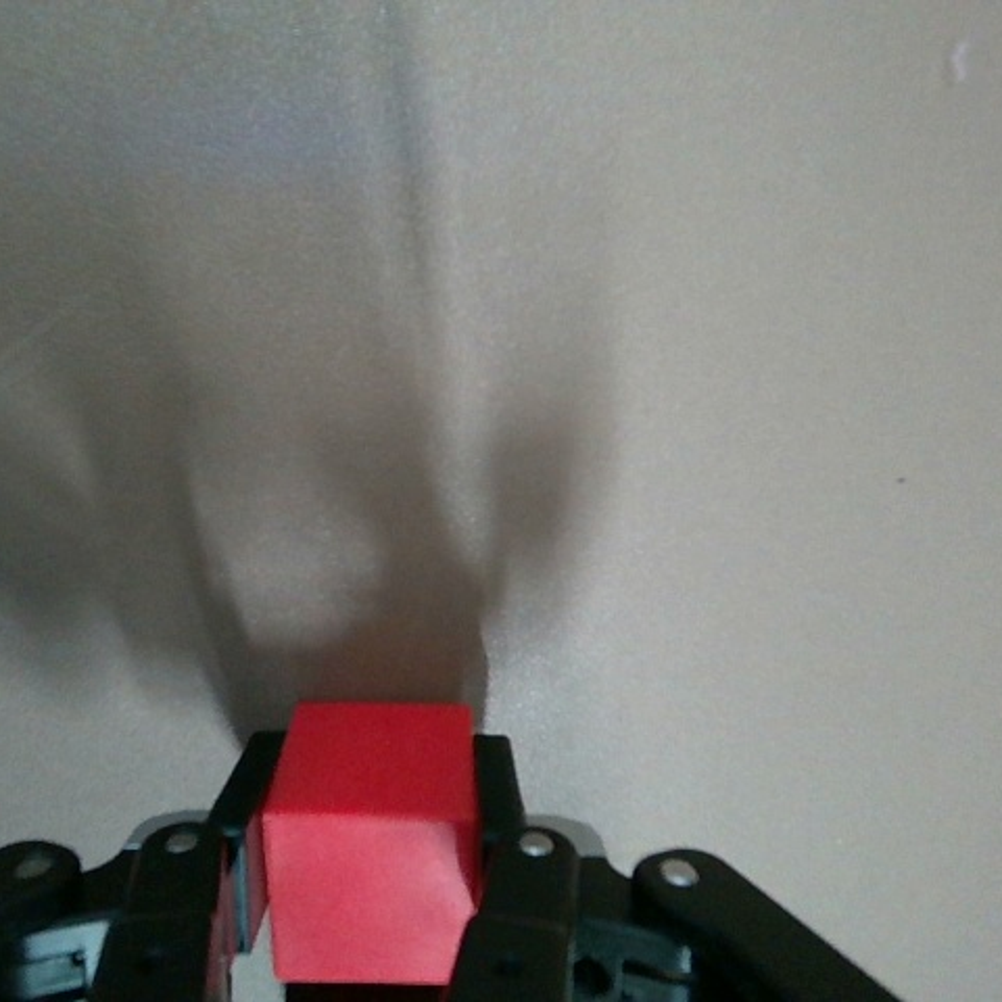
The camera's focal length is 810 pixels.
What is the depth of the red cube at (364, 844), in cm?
12.6
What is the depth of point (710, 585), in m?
0.162
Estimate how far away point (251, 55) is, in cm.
12.1
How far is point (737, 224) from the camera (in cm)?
13.5
